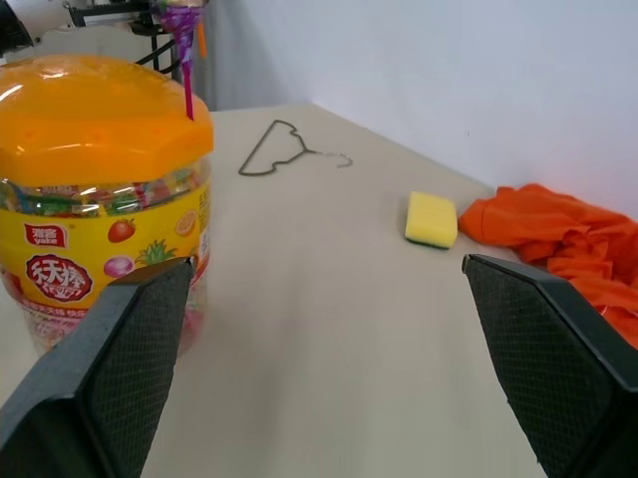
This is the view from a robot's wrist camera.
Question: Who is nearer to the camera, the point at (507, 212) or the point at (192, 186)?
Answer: The point at (192, 186), it seems.

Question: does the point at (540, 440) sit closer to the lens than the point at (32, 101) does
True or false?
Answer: true

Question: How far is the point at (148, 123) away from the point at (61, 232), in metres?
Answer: Best guess: 0.077 m.

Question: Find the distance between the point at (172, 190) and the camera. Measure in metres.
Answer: Depth: 0.238 m.

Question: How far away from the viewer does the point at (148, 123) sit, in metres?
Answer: 0.220 m, roughly.

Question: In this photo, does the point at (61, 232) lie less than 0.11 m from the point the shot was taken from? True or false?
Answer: false

